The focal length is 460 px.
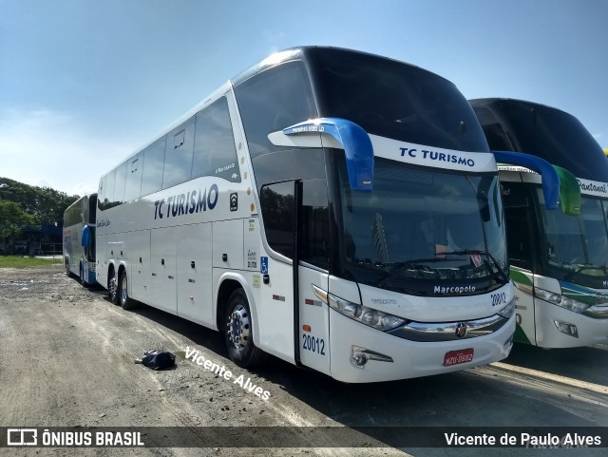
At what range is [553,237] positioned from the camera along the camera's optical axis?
22.1 ft

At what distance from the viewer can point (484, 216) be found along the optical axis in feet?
17.6

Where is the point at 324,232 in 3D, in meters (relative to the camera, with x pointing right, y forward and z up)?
(0.21, 4.68, -0.04)

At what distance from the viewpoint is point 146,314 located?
37.7ft

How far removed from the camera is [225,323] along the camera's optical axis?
22.7 ft

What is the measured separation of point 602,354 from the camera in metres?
7.81

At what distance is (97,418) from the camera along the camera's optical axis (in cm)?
475

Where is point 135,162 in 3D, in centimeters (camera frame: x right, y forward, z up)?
(-434, 1182, 169)

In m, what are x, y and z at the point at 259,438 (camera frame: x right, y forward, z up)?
(-0.42, 4.33, -1.98)

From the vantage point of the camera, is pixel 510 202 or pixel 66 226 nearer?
pixel 510 202

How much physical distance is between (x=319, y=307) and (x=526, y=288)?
372 cm

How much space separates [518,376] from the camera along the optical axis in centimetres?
643

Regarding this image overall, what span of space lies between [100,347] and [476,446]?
6.30m

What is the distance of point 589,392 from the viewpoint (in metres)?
5.79

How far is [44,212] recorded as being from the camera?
7712 centimetres

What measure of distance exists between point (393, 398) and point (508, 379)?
1967 mm

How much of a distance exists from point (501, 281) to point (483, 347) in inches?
32.7

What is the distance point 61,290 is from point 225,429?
15806 mm

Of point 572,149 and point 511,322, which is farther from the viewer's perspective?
point 572,149

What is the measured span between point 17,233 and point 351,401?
6163cm

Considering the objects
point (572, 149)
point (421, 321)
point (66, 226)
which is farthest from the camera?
point (66, 226)

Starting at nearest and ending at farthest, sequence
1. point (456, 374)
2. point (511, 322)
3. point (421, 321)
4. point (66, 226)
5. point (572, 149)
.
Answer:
point (421, 321)
point (511, 322)
point (456, 374)
point (572, 149)
point (66, 226)
